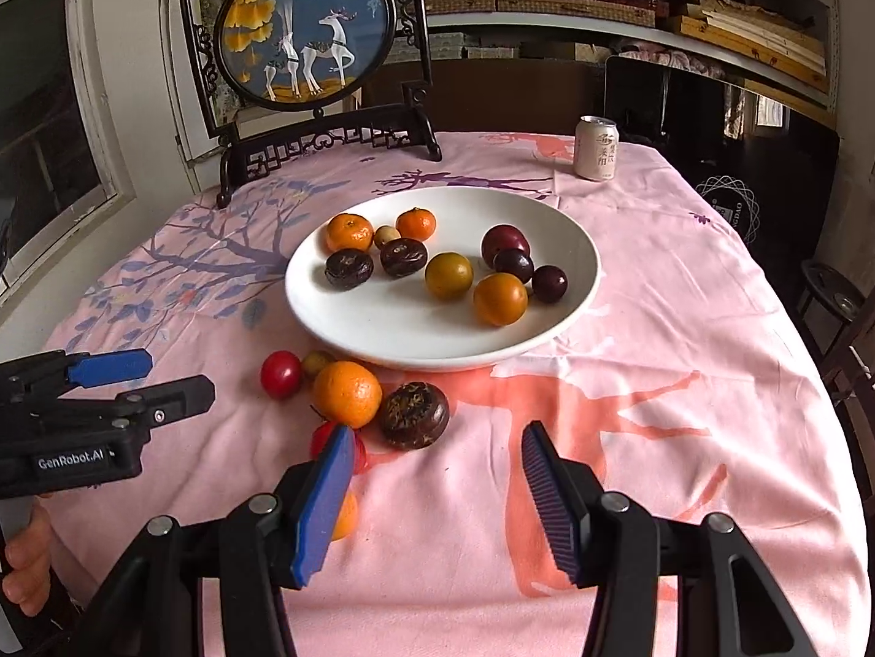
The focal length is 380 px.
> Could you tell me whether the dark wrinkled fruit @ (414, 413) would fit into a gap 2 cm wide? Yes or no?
No.
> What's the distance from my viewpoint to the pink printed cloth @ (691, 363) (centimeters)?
22.8 cm.
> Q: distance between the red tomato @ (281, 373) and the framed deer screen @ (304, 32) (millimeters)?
570 mm.
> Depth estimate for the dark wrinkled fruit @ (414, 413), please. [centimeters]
20.0 cm.
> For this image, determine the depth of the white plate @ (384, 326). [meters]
0.275 m.
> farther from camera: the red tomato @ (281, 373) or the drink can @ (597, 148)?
The drink can.
